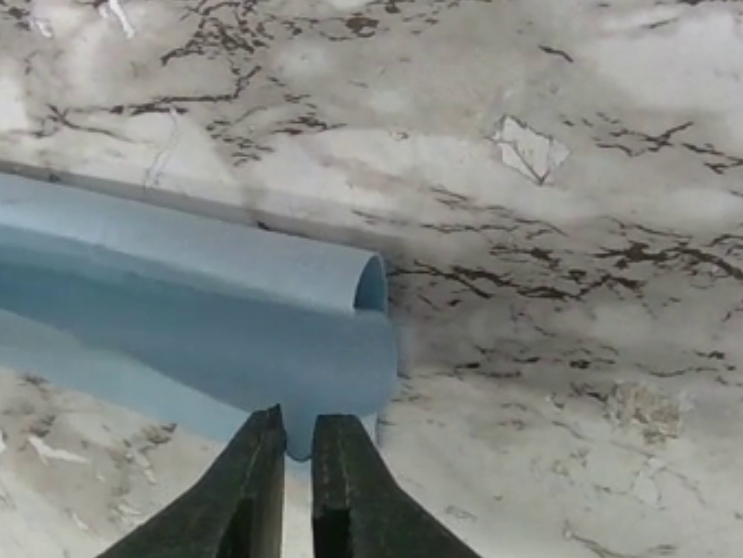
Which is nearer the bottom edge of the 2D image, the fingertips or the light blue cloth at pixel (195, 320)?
The fingertips
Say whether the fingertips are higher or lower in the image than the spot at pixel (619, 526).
Higher
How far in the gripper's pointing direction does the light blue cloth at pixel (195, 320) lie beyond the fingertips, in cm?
Approx. 3.2 cm
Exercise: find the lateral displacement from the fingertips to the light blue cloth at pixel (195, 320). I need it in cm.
Left: 2.2 cm
